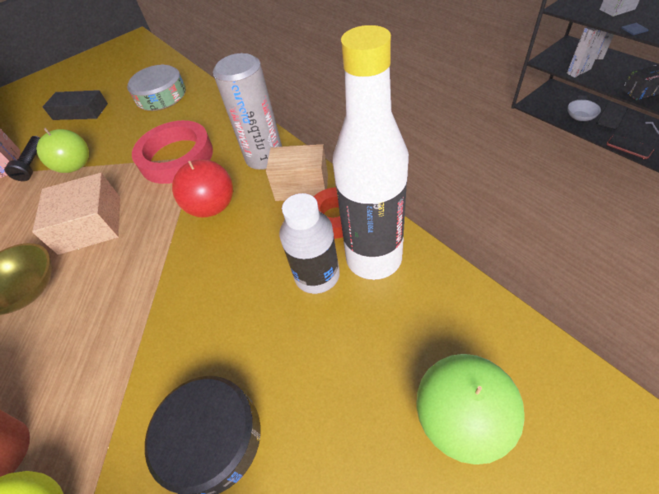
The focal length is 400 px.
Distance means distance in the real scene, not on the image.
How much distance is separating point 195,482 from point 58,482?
137 mm

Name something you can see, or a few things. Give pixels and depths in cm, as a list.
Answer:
- bolt (22, 165): 55.1 cm
- can (248, 107): 44.8 cm
- bowl (22, 276): 45.6 cm
- box (77, 214): 44.7 cm

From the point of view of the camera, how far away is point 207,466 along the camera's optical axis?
0.288m

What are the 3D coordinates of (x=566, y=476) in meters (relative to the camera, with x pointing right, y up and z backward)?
(0.174, -0.168, -0.289)

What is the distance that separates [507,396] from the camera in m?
0.266

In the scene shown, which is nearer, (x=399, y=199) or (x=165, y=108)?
(x=399, y=199)

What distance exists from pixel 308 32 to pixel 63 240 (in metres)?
2.289

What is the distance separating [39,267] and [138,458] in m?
0.267

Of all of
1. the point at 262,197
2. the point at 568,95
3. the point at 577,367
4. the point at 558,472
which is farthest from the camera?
the point at 568,95

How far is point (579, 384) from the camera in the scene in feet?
1.067

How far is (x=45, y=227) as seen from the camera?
44.1 cm

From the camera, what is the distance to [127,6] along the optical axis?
2.637 ft

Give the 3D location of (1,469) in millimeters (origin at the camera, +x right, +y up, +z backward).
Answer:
(-266, -181, -320)

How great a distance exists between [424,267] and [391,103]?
1.609 m

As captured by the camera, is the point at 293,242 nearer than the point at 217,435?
No

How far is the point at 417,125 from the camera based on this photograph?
1.731 meters

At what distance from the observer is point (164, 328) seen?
400 millimetres

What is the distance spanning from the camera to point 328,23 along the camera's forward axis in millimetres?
2395
